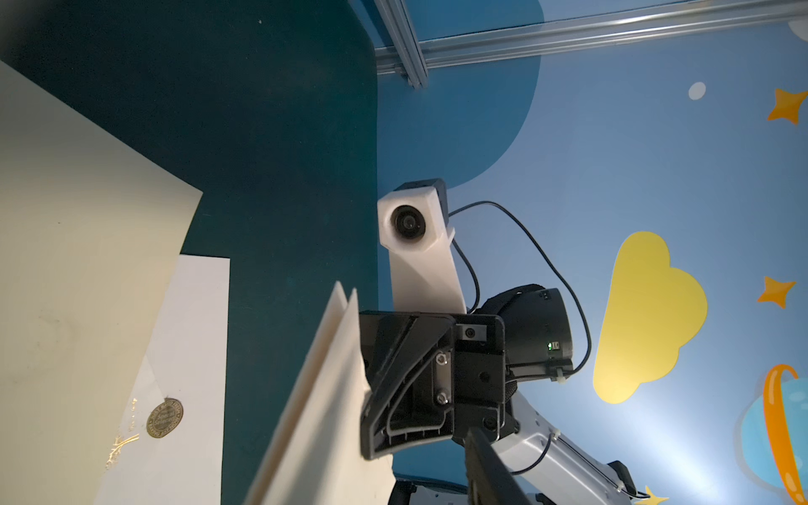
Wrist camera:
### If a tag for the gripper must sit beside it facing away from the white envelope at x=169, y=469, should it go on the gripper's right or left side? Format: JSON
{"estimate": "right"}

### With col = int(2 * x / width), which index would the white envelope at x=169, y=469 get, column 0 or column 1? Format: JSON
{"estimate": "column 0"}

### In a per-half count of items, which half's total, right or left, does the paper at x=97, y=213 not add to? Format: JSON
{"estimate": "right"}

